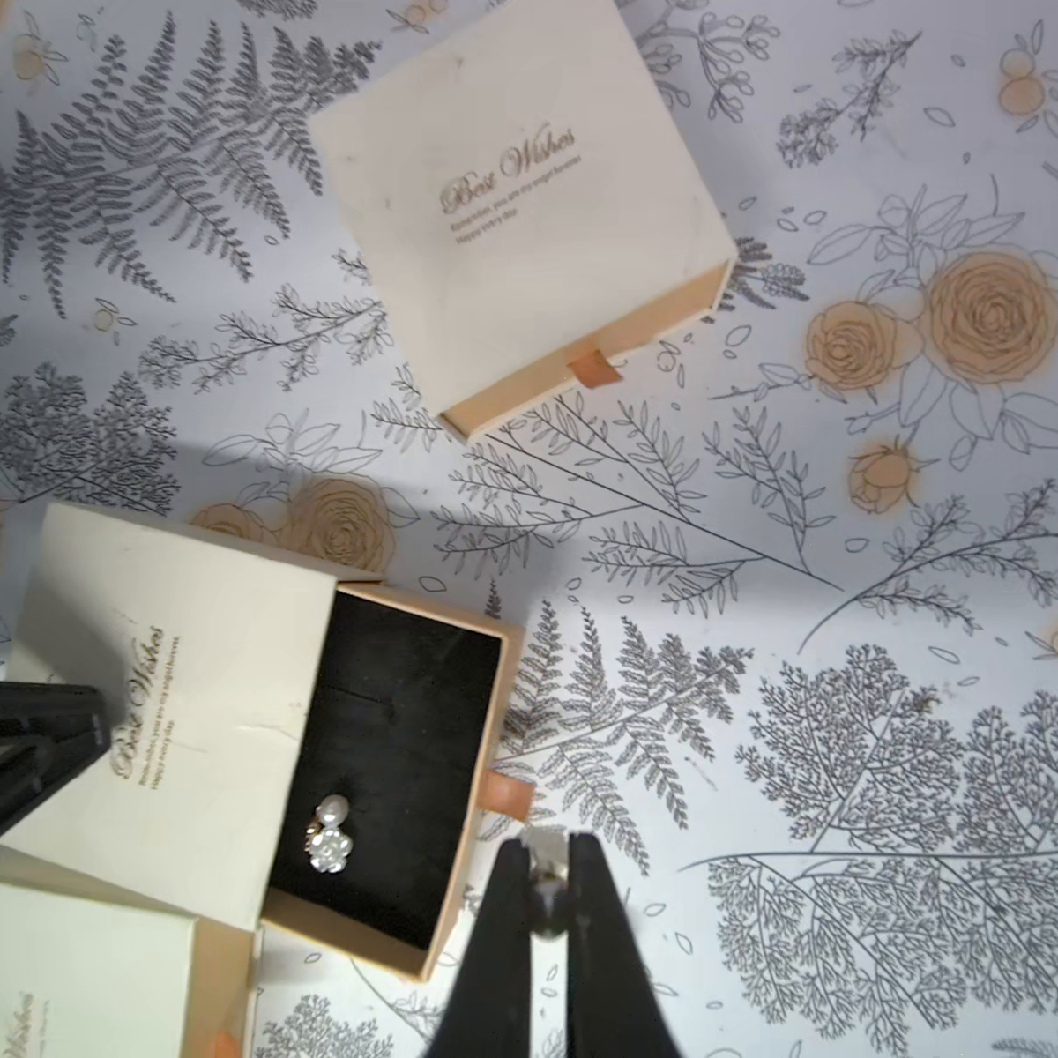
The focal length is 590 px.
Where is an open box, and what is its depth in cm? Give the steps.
Pixel: (200, 759)
Edges: (9, 663), (496, 806)
Size in pixels = sqrt((496 - 9)**2 + (806 - 663)**2) = 508 px
Physical size ~ 14.5 cm
Depth = focal length * physical size / size in pixels = 590 * 14.5 / 508 = 16.8 cm
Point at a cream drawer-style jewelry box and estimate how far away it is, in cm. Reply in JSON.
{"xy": [182, 697], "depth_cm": 16.5}
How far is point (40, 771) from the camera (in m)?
0.146
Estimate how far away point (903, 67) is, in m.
0.186
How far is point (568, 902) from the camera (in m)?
0.081
